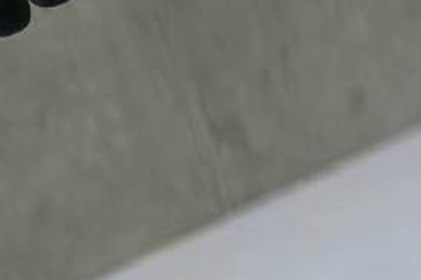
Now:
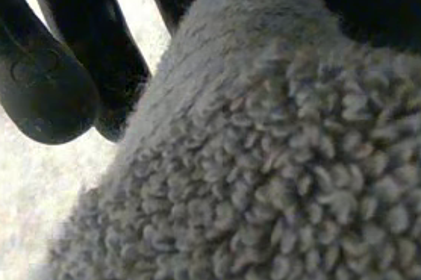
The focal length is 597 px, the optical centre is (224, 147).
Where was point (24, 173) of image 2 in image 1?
out of view
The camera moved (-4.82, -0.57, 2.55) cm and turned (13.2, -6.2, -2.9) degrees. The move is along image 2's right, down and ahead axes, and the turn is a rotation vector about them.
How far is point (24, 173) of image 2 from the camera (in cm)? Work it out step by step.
Match in image 1: out of view, so can't triangulate
Depth ≈ 60.6 cm
